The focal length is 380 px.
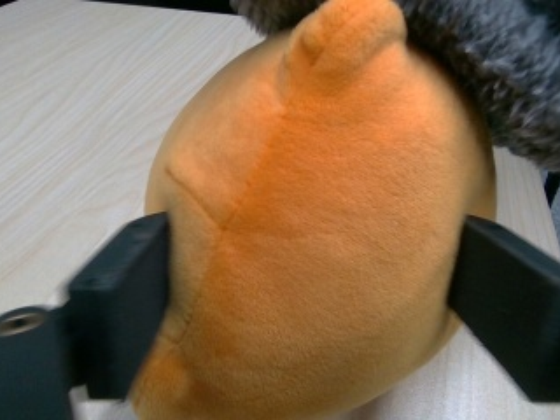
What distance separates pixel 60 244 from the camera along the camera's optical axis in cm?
19.7

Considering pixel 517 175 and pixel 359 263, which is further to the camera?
pixel 517 175

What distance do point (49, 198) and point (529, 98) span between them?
23.6 centimetres

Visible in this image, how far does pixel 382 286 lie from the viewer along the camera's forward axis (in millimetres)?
74

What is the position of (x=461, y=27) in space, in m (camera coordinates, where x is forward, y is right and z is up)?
(0.075, 0.036, 0.036)

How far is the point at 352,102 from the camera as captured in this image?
0.070 m

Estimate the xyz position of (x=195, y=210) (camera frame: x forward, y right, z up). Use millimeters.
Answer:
(80, -18, 0)

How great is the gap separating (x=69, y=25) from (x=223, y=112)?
461 millimetres

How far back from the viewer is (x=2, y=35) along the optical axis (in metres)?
0.409

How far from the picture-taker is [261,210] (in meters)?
0.073

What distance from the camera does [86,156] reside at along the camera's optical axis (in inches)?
9.87

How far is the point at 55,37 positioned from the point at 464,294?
47.1 centimetres

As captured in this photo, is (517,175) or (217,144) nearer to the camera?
(217,144)

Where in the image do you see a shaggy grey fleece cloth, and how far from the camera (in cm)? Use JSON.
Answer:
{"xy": [534, 79], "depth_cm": 8.5}

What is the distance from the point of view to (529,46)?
84 mm

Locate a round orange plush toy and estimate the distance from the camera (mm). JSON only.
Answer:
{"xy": [315, 244], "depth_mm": 73}

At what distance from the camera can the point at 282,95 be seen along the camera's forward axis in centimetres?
7.2

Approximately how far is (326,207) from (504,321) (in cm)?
4.1

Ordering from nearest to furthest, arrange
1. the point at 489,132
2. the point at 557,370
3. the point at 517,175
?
the point at 557,370 < the point at 489,132 < the point at 517,175
